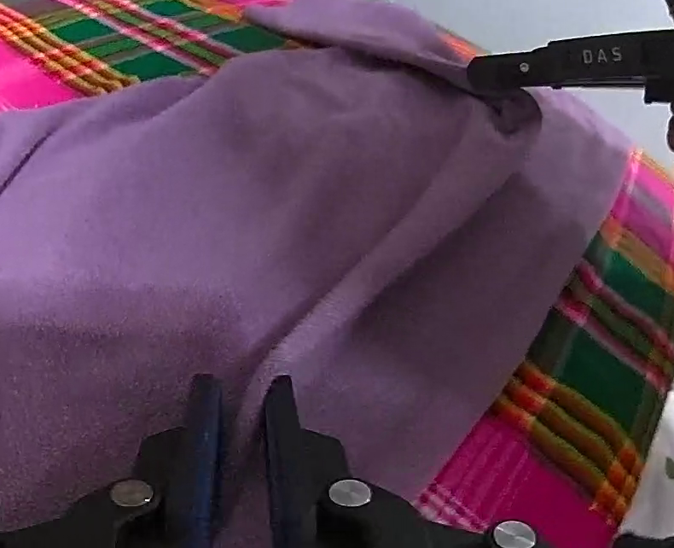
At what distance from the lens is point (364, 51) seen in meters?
0.293

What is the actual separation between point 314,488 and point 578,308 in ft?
0.578

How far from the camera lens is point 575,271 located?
0.775 ft

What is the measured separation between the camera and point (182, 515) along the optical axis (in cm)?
7.2

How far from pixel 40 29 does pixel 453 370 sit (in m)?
0.313

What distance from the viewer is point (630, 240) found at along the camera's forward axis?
0.899ft

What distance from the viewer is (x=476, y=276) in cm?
20.7

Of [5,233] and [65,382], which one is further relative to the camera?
[5,233]

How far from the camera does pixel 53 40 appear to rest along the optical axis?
27.0 centimetres

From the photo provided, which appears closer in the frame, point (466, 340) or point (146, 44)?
point (466, 340)

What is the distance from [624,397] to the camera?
0.190 metres

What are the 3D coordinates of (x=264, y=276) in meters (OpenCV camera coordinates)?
(-0.022, 0.001, 0.160)

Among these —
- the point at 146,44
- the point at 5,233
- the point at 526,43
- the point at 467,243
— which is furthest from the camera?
the point at 526,43

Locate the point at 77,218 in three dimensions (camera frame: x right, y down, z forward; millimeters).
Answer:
(-80, -17, 150)

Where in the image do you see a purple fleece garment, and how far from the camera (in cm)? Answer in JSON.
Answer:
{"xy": [13, 265], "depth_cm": 13.2}

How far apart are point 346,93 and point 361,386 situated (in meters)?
0.155

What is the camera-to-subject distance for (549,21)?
0.903 meters

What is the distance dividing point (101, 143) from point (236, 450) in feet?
0.398
